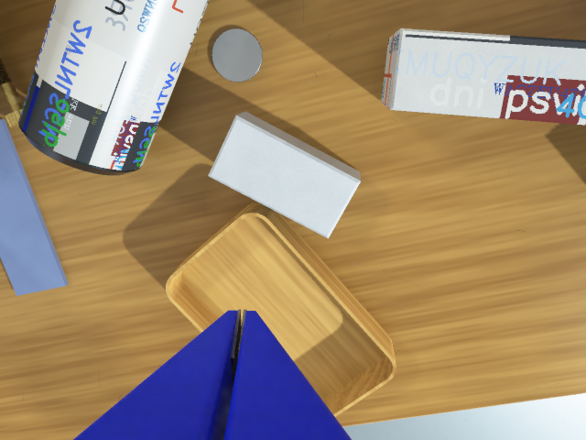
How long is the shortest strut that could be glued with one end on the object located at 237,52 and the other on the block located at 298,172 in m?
0.013 m
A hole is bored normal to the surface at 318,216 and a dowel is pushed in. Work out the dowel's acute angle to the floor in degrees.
90 degrees
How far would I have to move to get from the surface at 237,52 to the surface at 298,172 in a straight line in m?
0.063 m
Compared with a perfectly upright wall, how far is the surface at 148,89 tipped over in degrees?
31 degrees
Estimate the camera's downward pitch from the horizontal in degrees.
72 degrees
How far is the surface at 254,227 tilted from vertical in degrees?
90 degrees
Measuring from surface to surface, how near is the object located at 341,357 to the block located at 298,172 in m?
0.005 m
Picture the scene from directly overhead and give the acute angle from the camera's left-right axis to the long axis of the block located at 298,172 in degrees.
27 degrees
